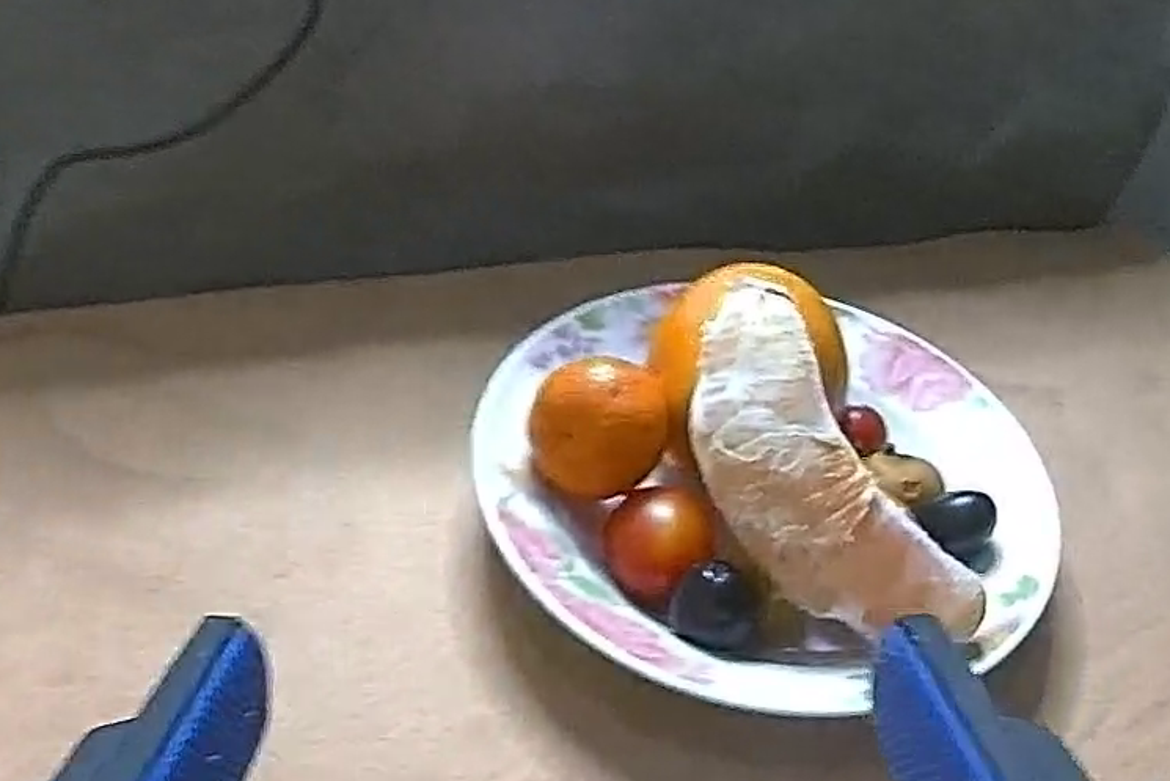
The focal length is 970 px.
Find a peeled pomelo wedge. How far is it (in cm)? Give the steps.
Pixel: (786, 480)
Edges: (736, 538), (857, 456)
Apparent span = sqrt((857 - 736)^2 + (538 - 456)^2) = 146 px
True span ≈ 3.7 cm
Depth = focal length * true span / apparent span = 970 * 3.7 / 146 = 24.6 cm
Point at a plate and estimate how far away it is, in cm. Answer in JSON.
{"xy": [943, 415], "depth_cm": 31.6}
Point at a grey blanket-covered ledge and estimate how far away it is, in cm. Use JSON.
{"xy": [619, 19], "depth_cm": 34.4}
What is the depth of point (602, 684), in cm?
25.0
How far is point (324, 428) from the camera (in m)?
0.312
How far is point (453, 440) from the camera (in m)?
0.317
